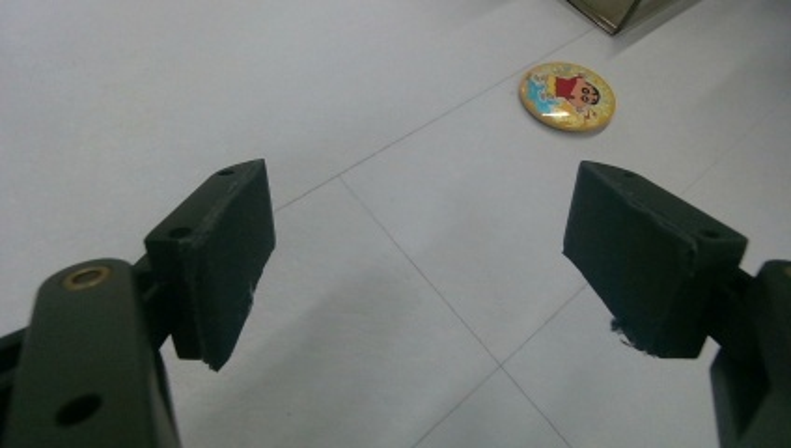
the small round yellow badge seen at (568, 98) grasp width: 4.3 cm.
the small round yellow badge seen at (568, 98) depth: 18.5 cm.
